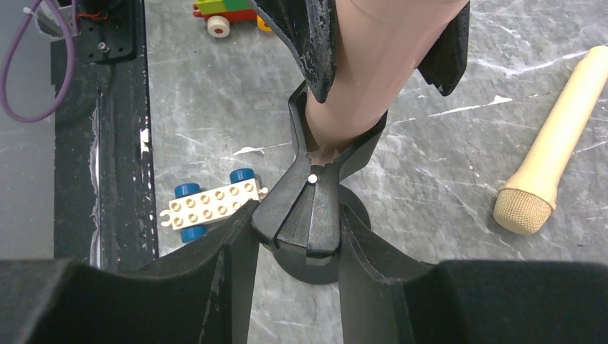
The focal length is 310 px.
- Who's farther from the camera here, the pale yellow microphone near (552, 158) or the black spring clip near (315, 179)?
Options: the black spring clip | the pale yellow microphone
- the pale yellow microphone
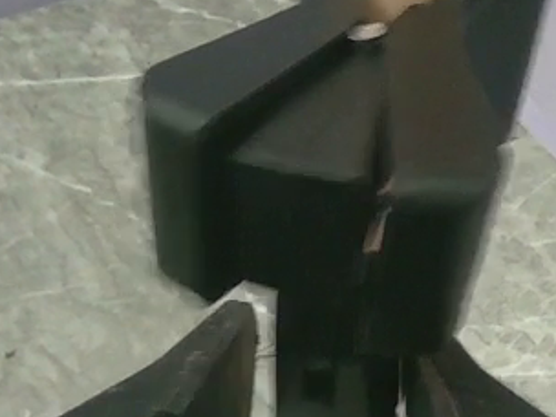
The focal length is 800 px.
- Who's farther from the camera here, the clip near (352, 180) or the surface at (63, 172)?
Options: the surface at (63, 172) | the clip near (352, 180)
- the surface at (63, 172)
